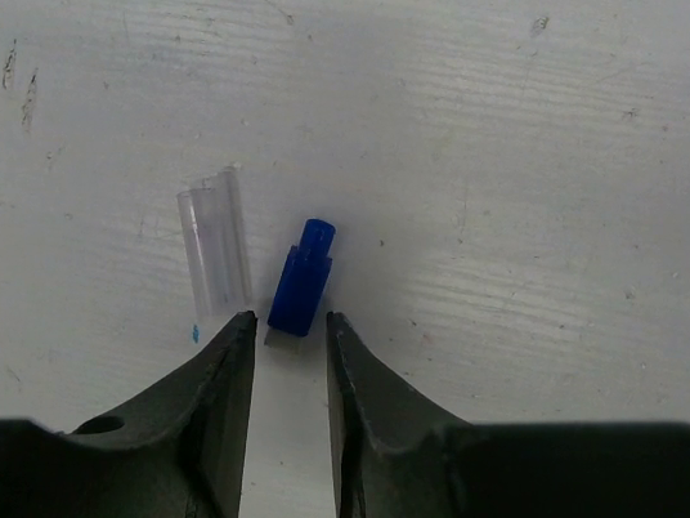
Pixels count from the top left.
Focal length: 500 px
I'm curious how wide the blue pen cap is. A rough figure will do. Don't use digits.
thirteen millimetres

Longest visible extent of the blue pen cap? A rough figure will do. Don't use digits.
thirty-six millimetres

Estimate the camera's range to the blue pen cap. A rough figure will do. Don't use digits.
one hundred forty-seven millimetres

